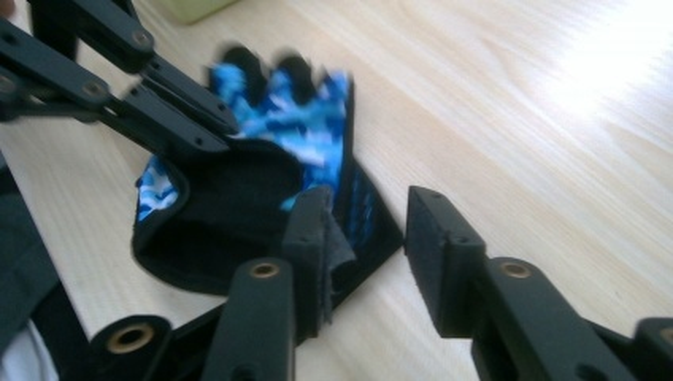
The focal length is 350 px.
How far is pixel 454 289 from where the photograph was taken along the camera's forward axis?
74 millimetres

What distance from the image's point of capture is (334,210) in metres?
0.141

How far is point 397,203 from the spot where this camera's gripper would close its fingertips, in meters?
0.055

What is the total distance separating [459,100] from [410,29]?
6.5cm

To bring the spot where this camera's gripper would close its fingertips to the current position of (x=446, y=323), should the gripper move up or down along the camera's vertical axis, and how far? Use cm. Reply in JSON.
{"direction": "down", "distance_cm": 2.3}

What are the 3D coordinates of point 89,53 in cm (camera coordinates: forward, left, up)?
(21.9, 15.7, 8.8)

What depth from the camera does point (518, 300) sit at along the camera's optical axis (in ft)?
0.196

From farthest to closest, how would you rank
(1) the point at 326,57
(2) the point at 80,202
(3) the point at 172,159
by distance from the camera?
(1) the point at 326,57 → (2) the point at 80,202 → (3) the point at 172,159

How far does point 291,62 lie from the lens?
0.544 feet

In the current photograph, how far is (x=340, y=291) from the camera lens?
0.451 ft

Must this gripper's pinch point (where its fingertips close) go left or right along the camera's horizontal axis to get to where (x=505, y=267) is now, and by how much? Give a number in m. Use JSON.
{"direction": "right", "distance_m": 0.025}

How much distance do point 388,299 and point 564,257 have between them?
7.9 centimetres

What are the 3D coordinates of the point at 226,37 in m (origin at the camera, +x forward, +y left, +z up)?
(0.223, 0.071, 0.099)

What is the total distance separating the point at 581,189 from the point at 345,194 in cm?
11.5

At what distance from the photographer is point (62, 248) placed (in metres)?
0.158

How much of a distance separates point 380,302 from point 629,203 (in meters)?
0.127

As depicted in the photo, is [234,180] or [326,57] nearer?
[234,180]

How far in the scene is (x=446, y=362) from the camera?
0.431ft

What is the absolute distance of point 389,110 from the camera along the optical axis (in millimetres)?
191

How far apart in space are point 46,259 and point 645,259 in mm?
352

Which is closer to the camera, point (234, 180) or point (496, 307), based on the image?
point (496, 307)

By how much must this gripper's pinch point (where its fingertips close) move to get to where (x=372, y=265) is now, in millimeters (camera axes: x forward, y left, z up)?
(28, -6, -24)

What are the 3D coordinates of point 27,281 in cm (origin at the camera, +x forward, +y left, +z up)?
(23.2, 20.8, -6.2)

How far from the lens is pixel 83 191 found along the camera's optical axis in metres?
0.172

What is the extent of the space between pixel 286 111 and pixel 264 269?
102 millimetres

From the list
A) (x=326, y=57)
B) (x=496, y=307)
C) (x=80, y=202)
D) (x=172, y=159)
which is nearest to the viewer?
(x=496, y=307)

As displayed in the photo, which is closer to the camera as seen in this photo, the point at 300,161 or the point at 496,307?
the point at 496,307
